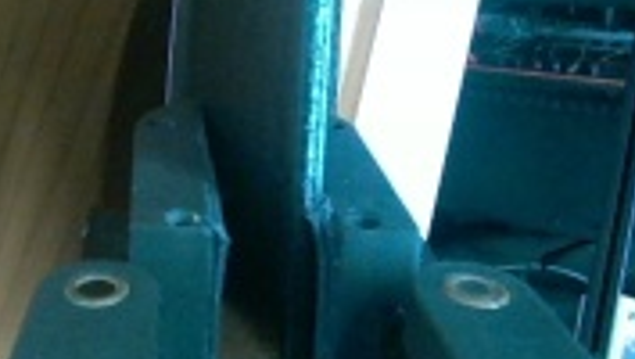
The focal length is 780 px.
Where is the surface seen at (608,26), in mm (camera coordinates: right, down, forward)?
(679, -368, 1990)

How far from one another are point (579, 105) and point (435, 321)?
6.717 feet

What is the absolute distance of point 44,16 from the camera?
0.478ft

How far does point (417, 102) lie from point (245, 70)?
0.336 meters

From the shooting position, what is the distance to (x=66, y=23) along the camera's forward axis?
0.152 metres

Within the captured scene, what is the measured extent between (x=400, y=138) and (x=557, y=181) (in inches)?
61.74

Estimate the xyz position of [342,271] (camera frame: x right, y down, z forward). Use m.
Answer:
(0.002, 0.009, 0.078)

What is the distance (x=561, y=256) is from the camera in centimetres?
182.0

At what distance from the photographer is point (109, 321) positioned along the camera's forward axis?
0.066 m

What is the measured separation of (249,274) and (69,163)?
82 millimetres

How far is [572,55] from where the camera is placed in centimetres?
204.1

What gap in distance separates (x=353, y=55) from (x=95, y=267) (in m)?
0.240

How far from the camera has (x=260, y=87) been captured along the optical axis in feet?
0.306

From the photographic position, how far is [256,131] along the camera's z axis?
9.4 centimetres

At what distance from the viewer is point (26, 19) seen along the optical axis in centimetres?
14.1

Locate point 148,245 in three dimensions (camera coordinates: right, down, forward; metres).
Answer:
(-0.017, 0.007, 0.077)

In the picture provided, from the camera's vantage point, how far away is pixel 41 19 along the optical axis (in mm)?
144
